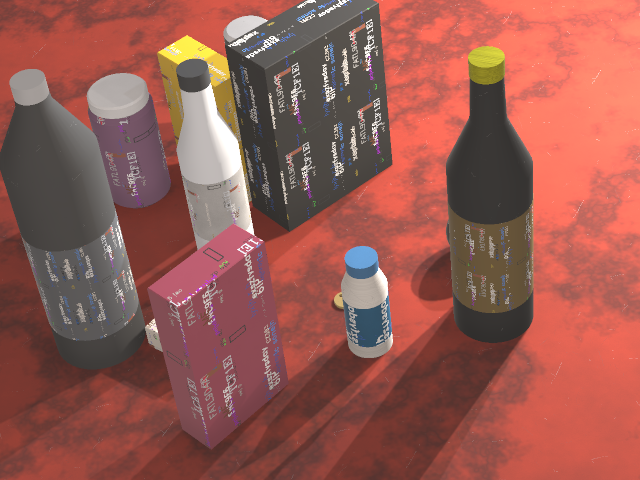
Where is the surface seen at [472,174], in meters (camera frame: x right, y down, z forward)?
(0.130, -0.056, 1.239)

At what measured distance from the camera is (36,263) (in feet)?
4.303

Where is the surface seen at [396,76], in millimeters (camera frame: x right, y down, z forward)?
(89, -191, 1691)

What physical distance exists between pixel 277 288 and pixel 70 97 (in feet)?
1.428

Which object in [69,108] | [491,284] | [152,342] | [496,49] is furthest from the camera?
[69,108]

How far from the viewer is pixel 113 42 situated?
5.916 feet

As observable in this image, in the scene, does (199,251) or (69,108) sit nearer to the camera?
(199,251)

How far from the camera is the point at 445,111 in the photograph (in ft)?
5.357

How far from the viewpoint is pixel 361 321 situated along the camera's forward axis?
4.373 feet

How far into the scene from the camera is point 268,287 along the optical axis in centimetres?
126.3

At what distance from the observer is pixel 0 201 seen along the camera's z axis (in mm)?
1594

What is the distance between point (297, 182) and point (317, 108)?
8.2cm

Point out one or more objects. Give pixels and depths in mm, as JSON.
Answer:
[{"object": "jar", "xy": [129, 140], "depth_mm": 1493}, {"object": "box", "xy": [220, 334], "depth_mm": 1239}]

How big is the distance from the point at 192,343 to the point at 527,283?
323mm

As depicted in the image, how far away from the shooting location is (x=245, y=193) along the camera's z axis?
1.438 metres

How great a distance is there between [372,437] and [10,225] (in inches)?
19.81

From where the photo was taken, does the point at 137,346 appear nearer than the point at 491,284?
No

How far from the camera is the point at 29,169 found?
48.53 inches
